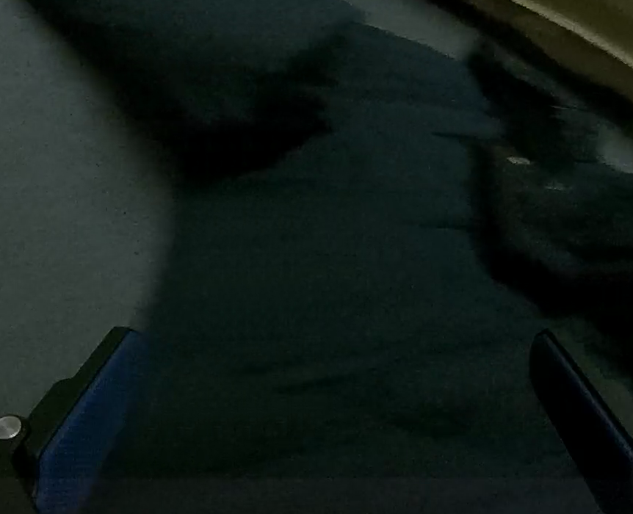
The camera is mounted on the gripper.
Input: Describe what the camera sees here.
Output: The view is dim and shows a large piece of dark fabric spread over most of the middle, with a plain grey surface to the left. Two gripper fingers reach in from the bottom corners. More dark, shadowy material lies at the right, and a tan or yellowish-brown edge crosses the top right corner.
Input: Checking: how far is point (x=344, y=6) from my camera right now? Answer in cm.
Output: 28.5
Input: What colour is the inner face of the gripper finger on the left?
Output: Blue
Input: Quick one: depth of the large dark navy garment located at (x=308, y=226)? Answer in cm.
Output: 23.3
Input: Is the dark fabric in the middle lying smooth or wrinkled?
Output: Slightly wrinkled
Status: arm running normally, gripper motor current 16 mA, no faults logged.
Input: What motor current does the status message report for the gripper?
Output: 16 mA
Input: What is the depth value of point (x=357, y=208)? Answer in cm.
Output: 25.2
